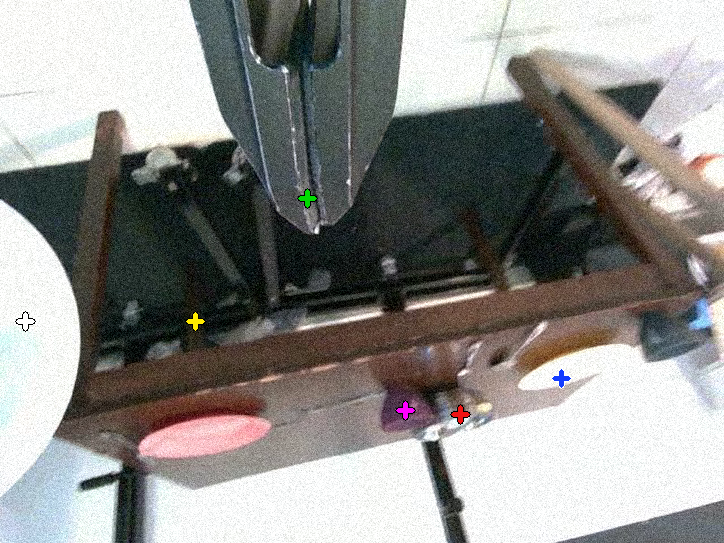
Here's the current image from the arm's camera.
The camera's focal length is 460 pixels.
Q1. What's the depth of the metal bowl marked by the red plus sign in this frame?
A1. Estimated at 82.2 cm.

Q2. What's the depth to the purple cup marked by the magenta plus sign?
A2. It's about 74.6 cm away.

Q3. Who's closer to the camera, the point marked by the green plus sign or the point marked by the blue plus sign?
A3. It's the point marked by the green plus sign.

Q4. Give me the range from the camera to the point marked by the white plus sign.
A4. Somewhere near 23.0 cm.

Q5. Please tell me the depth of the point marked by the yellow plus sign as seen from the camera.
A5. 134.3 cm from the camera.

